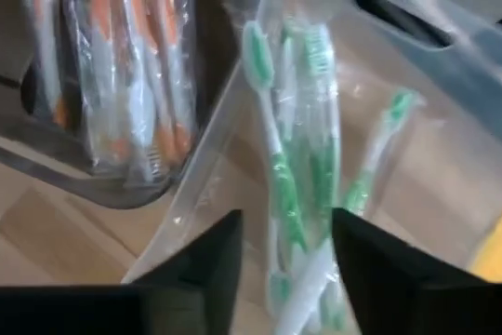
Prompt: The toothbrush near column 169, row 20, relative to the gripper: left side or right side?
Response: left

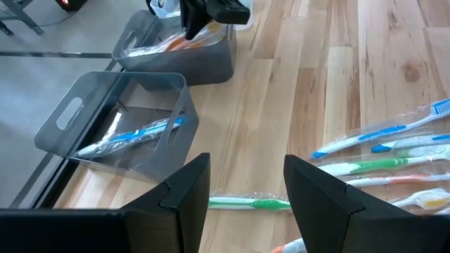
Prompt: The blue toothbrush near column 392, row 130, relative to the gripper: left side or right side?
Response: right

